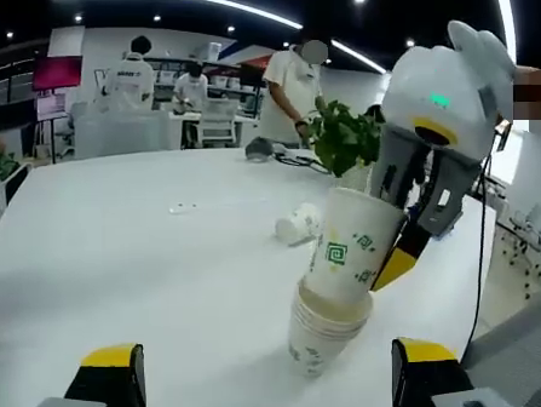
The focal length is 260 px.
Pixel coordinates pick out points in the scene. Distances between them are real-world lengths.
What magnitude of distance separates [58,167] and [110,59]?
14.080 ft

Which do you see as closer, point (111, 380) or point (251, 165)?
point (111, 380)

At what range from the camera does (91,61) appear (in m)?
3.217

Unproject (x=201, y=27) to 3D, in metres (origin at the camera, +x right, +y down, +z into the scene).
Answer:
(-1.418, -3.761, 4.341)

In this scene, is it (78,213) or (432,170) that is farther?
(78,213)

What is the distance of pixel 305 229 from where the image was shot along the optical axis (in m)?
0.476

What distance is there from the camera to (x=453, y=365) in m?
0.061

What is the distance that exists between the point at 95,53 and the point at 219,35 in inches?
108.48

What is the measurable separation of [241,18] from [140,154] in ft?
15.814

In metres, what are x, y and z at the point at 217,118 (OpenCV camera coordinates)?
(-0.643, -1.052, 2.973)

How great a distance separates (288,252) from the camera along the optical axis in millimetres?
468

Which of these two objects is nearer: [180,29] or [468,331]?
[468,331]

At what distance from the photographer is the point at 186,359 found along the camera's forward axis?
9.10 inches

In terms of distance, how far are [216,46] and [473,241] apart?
223.10 inches

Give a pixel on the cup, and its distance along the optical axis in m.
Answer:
(349, 252), 0.181 m

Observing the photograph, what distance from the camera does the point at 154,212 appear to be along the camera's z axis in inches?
20.68

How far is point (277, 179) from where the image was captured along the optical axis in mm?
881

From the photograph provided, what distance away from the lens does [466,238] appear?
705 millimetres
